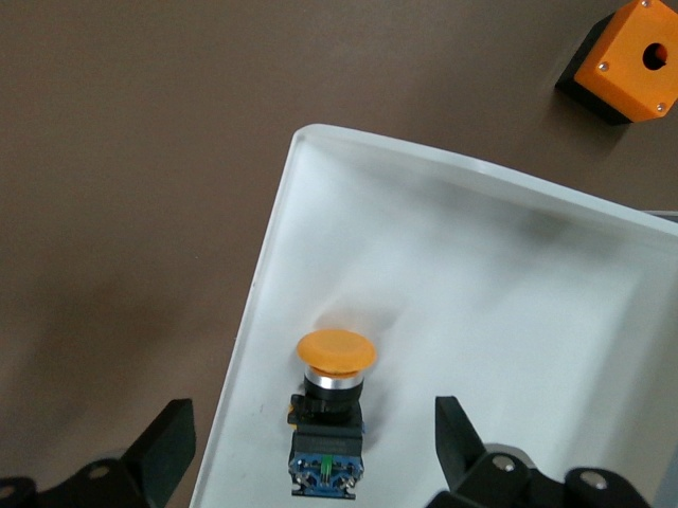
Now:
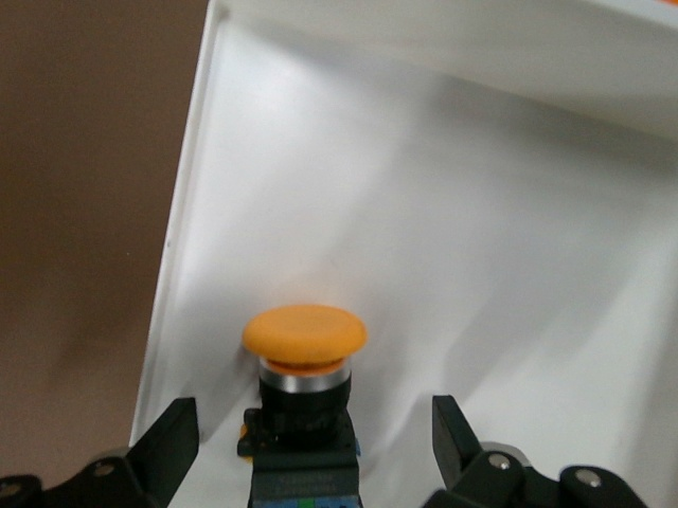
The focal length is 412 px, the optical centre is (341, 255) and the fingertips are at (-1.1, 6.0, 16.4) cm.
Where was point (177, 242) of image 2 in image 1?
[258, 283]
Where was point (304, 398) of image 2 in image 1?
[331, 392]
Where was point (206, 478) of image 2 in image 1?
[262, 435]
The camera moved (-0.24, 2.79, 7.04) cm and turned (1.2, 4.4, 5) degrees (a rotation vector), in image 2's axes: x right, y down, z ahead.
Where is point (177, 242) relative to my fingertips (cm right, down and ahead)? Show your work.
In image 1: (258, 283)
Lens distortion: small
With the camera's turn undone = (258, 283) rotated by (-1.2, -4.4, -5) degrees = (228, 301)
Disparity in y = 301 − 242 = 59 px
Pixels from centre = 301 − 255 = 46 px
Depth = (focal length × move down − pixels from centre × move ahead) / disparity = (412 × 2.79 − 46 × 7.04) / 59 = (1149.48 − 323.84) / 59 = 825.64 / 59 = 14.0 cm
Right of the camera = (x − centre x) × depth / focal length = (177 − 341) × 14.0 / 412 = -5.6 cm
Down from the camera = (y − centre y) × depth / focal length = (242 − 255) × 14.0 / 412 = -0.4 cm
Offset = (right, down, depth) − fingertips = (-5.6, -0.4, 14.0) − (-1.1, 6.0, 16.4) = (-4.5, -6.4, -2.4) cm
Between the fingers? no
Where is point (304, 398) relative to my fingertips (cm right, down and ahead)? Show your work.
In image 1: (331, 392)
Lens distortion: small
With the camera's turn undone = (331, 392) rotated by (-1.2, -4.4, -5) degrees = (312, 404)
Disparity in x = 312 − 304 = 8 px, too small to triangulate
Depth by eye ≈ 12.9 cm
Right of the camera = (x − centre x) × depth / focal length = (304 − 341) × 12.9 / 412 = -1.2 cm
Down from the camera = (y − centre y) × depth / focal length = (398 − 255) × 12.9 / 412 = 4.5 cm
Offset = (right, down, depth) − fingertips = (-1.2, 4.5, 12.9) − (-1.1, 6.0, 16.4) = (-0.1, -1.5, -3.5) cm
Between the fingers? no
